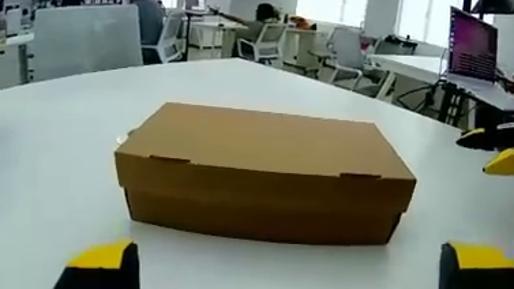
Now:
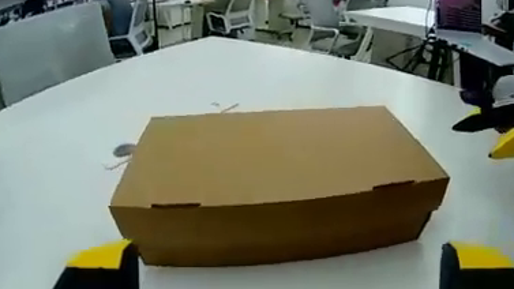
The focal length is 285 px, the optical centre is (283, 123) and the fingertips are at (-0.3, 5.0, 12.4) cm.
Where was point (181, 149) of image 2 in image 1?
[185, 125]
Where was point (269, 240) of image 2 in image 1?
[247, 212]
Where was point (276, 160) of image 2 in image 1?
[264, 143]
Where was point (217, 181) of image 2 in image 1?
[210, 149]
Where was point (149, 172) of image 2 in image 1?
[154, 135]
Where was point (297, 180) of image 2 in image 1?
[278, 159]
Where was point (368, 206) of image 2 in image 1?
[338, 195]
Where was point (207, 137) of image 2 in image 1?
[211, 119]
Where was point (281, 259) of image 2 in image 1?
[260, 237]
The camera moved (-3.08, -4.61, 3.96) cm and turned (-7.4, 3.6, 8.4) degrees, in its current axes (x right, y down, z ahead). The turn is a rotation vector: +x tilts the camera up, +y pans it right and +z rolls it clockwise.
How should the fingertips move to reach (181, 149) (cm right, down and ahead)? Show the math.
Same point in image 1: (185, 125)
Lens distortion: small
Without the rotation = (185, 125) rotated by (7.4, -3.6, -8.4) degrees = (163, 104)
Parallax in y = 104 - 149 = -45 px
Pixels from centre = 104 - 123 = -19 px
Depth = (focal length * move down - pixels from centre * move ahead) / parallax = (285 * (-4.61) - (-19) * 3.96) / (-45) = (-1313.85 - (-75.24)) / (-45) = -1238.61 / (-45) = 27.5 cm
Right of the camera ~ -10.4 cm
Down from the camera ~ 2.7 cm
Offset = (right, down, depth) - fingertips = (-10.4, 2.7, 27.5) - (-0.3, 5.0, 12.4) = (-10.1, -2.3, 15.1) cm
Between the fingers? no
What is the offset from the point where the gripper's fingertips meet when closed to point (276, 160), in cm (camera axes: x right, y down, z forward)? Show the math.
Same point in image 1: (264, 143)
Lens distortion: small
Without the rotation = (264, 143) rotated by (7.4, -3.6, -8.4) degrees = (246, 110)
Parallax in y = 110 - 160 = -50 px
Pixels from centre = 110 - 123 = -13 px
Depth = (focal length * move down - pixels from centre * move ahead) / parallax = (285 * (-4.61) - (-13) * 3.96) / (-50) = (-1313.85 - (-51.48)) / (-50) = -1262.37 / (-50) = 25.2 cm
Right of the camera = (x - centre x) * depth / focal length = (276 - 283) * 25.2 / 285 = -0.6 cm
Down from the camera = (y - centre y) * depth / focal length = (160 - 123) * 25.2 / 285 = 3.3 cm
Offset = (right, down, depth) - fingertips = (-0.6, 3.3, 25.2) - (-0.3, 5.0, 12.4) = (-0.3, -1.7, 12.8) cm
Between the fingers? no
